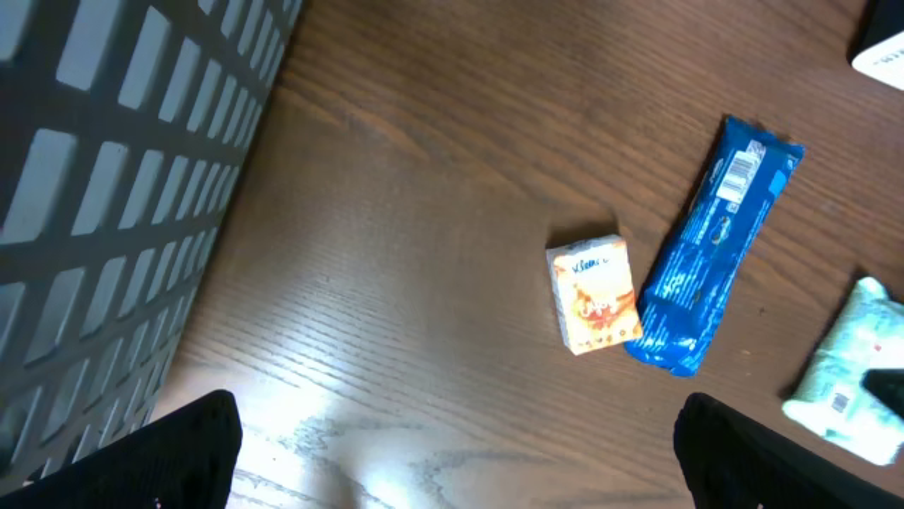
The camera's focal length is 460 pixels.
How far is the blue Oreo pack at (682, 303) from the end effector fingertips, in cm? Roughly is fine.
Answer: Around 29 centimetres to the blue Oreo pack at (682, 303).
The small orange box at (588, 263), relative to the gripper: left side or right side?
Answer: Pretty sure it's right.
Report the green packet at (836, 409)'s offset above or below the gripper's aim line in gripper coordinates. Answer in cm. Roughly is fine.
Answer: The up/down offset of the green packet at (836, 409) from the tool axis, in gripper coordinates, is 20 centimetres down.
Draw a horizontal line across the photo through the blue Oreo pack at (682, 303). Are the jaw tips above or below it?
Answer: The jaw tips appear below the blue Oreo pack at (682, 303) in the photo.
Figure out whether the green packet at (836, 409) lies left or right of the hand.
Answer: Right for the green packet at (836, 409).
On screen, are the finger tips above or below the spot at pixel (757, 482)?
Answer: In the 2D image, the finger tips are above the spot at pixel (757, 482).
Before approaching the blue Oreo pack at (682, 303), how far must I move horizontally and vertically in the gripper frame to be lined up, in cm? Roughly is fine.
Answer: The sideways and vertical offset from the gripper's axis to the blue Oreo pack at (682, 303) is 17 centimetres to the right and 10 centimetres down.
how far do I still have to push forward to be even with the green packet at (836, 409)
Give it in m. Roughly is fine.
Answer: It's 0.20 metres.
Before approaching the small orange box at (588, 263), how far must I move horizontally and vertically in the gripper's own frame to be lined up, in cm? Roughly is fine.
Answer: To center the small orange box at (588, 263) on the tool axis, the gripper moves 9 centimetres to the right and 7 centimetres down.
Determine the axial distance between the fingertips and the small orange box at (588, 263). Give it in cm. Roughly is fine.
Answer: About 21 centimetres, forward only.
